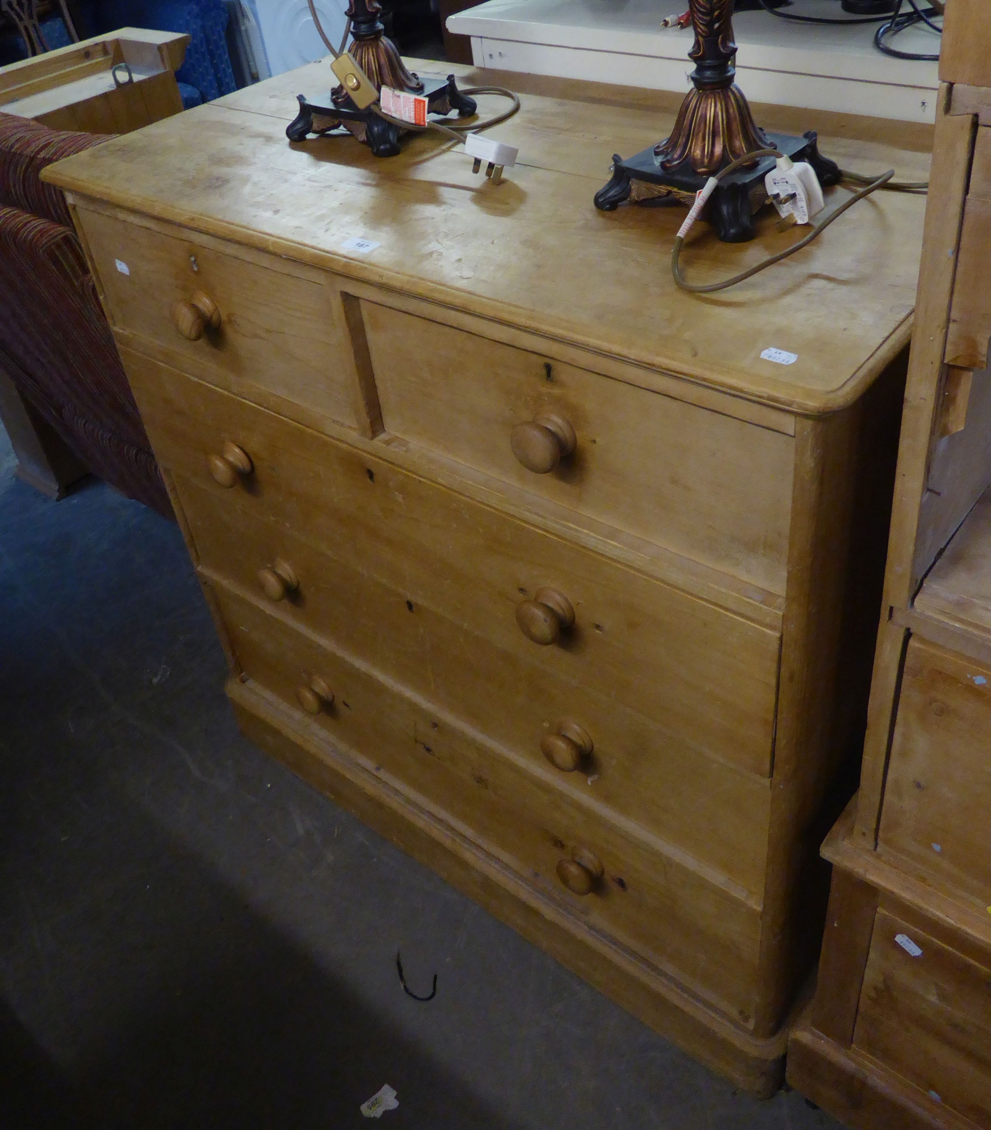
Q: I'm wondering how far the long drawer at x=485, y=567 is from the pine chest of drawers at x=531, y=523. Round it.
A: about 0.1 meters
Q: Can you tell how far the ornate gilded lamp base at x=725, y=198 is from the camera? Round it.
A: about 1.5 meters
Q: How far off is the long drawer at x=485, y=567 from whoever took this picture? Round it.
A: about 1.7 meters
